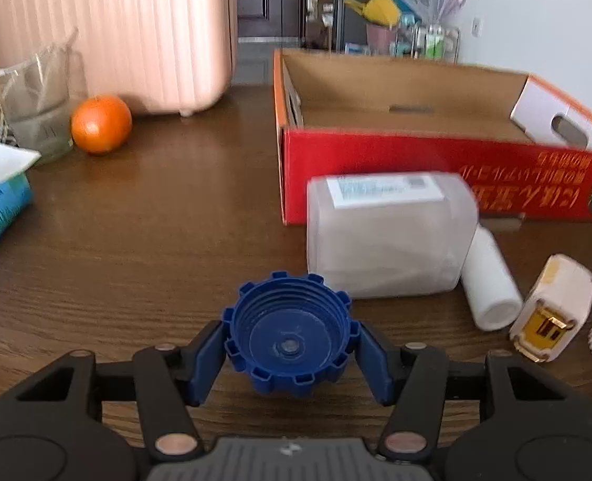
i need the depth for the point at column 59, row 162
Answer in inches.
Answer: 13.5
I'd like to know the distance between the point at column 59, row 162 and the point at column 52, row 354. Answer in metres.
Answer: 0.244
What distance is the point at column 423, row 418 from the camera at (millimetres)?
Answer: 68
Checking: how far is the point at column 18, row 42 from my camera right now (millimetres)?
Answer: 320
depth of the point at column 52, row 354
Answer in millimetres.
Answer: 177
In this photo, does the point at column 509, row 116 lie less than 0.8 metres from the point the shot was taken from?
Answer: yes
